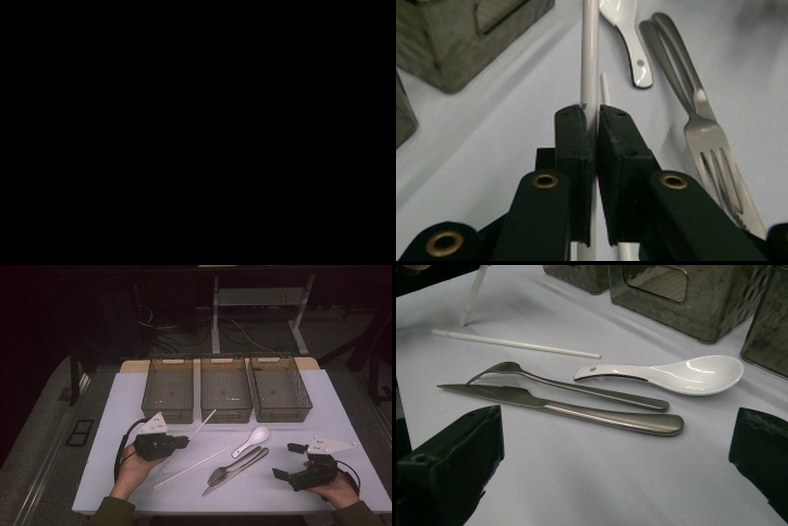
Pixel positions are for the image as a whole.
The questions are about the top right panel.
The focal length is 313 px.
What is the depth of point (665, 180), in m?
0.07
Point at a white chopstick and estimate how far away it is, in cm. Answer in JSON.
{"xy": [588, 26], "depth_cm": 12.1}
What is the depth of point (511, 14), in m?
0.25
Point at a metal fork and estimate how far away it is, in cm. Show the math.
Pixel: (707, 134)
Edge pixels: (685, 135), (716, 122)
Apparent span = sqrt((716 - 685)^2 + (135 - 122)^2) = 34 px
Actual span: about 2.2 cm
Distance from the camera = focal length * actual span / apparent span = 313 * 2.2 / 34 = 20.3 cm
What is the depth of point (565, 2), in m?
0.32
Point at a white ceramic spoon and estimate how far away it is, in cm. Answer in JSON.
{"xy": [620, 7], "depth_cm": 30.3}
